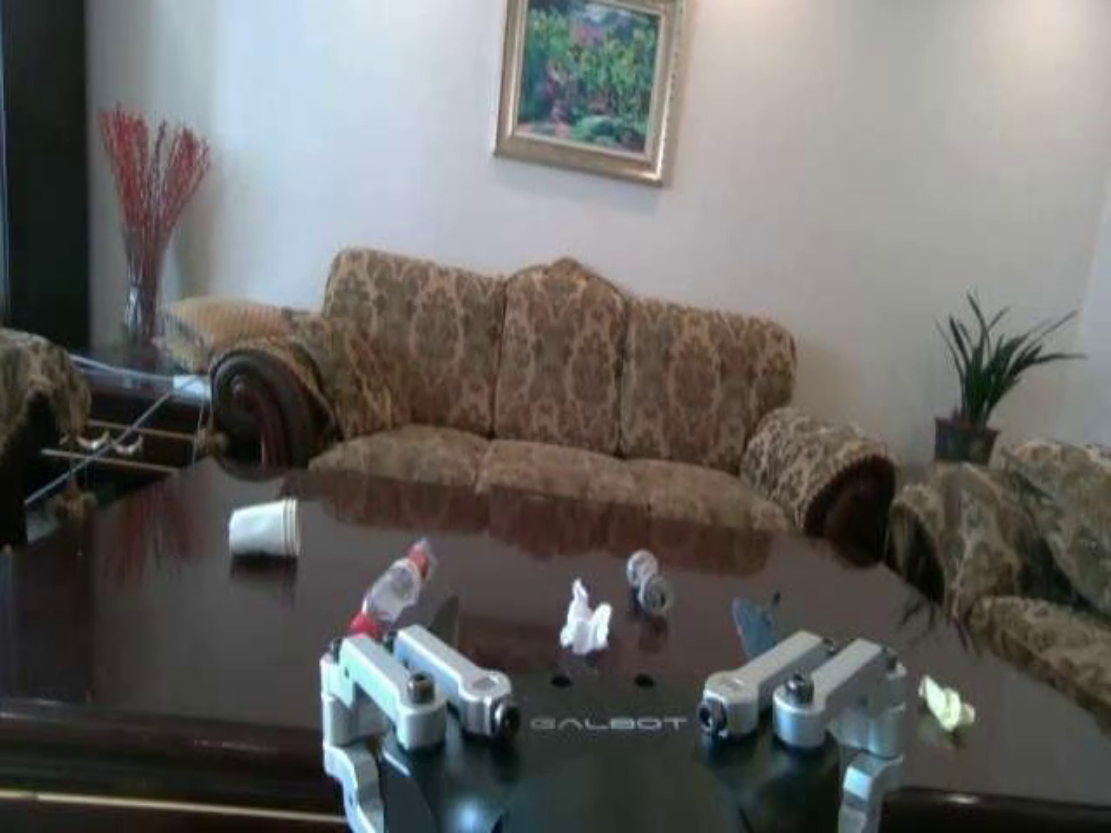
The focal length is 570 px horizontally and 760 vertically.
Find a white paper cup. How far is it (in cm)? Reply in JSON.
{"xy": [268, 528], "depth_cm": 94.8}
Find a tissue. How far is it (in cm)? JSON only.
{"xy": [584, 634], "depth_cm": 85.2}
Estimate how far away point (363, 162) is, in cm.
263.4
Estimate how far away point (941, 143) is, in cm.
277.3
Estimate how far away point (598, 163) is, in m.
2.70
